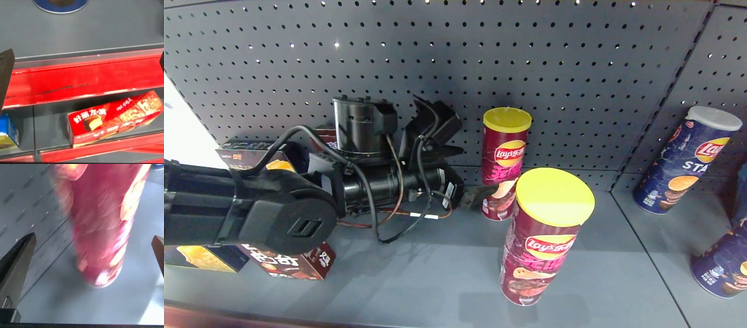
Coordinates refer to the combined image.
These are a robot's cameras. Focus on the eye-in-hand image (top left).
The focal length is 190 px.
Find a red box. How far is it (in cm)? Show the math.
Position in the image: (116, 117)
Edges: (72, 130), (163, 105)
Size in the image = √((163 - 72)² + (130 - 105)²) = 94 px
Physical size ≈ 23.8 cm
Depth = focal length × physical size / size in the image = 190 × 23.8 / 94 = 48.1 cm
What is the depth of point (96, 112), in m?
0.46
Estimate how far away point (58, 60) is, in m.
0.17
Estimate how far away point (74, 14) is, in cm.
21.5
